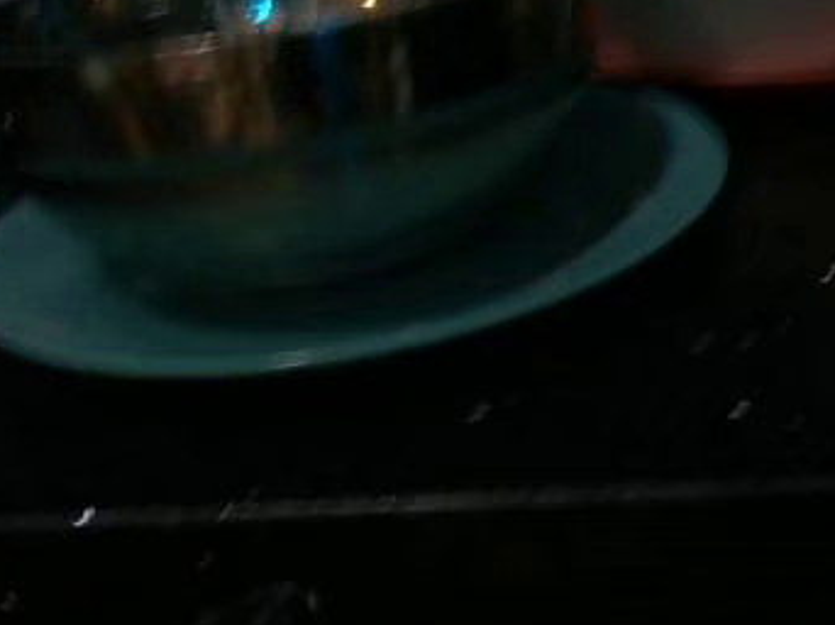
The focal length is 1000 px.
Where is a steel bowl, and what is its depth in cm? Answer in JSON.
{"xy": [235, 86], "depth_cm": 20.3}
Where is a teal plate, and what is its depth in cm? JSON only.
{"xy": [638, 164], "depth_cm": 28.9}
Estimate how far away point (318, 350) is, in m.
0.219
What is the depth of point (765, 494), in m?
0.181
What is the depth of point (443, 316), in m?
0.232
